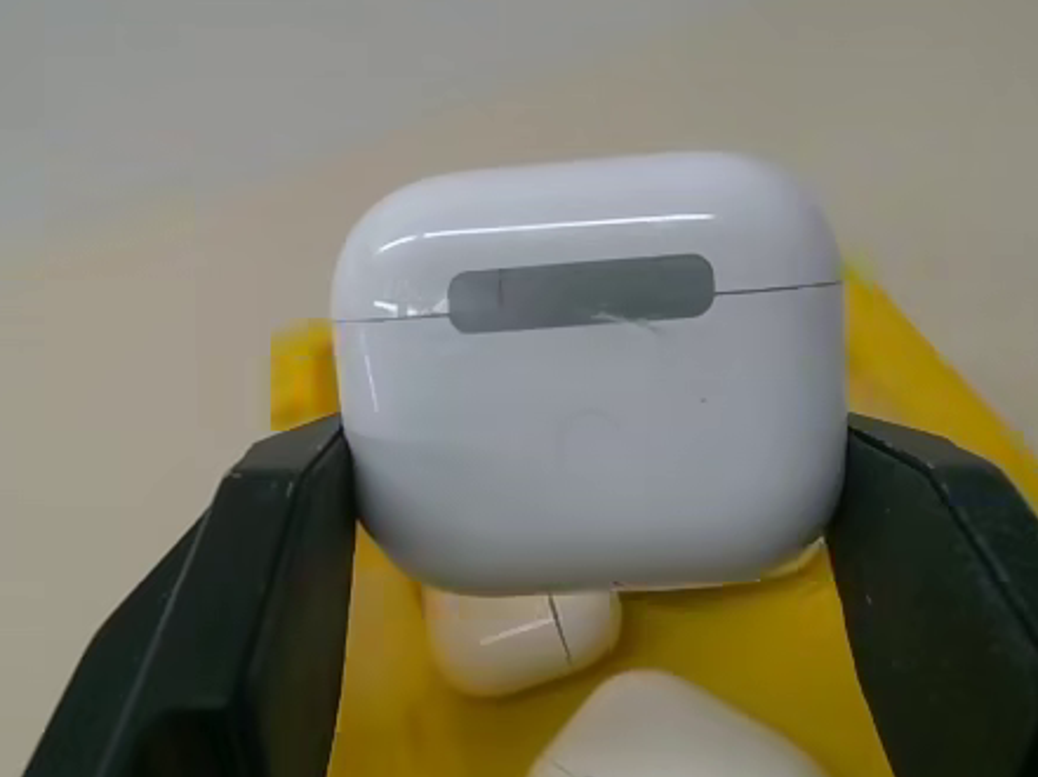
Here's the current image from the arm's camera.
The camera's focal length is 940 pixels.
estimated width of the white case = 2 inches
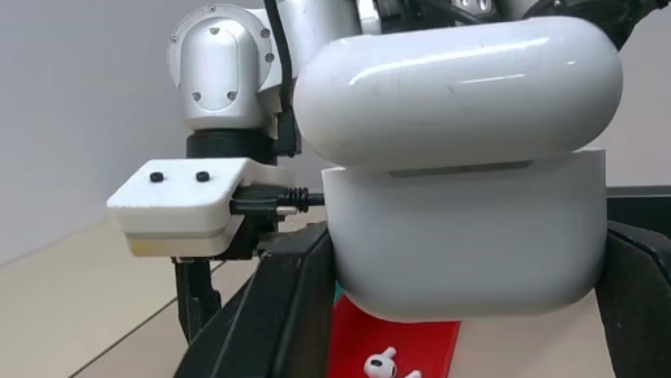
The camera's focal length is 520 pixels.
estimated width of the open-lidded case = 2 inches
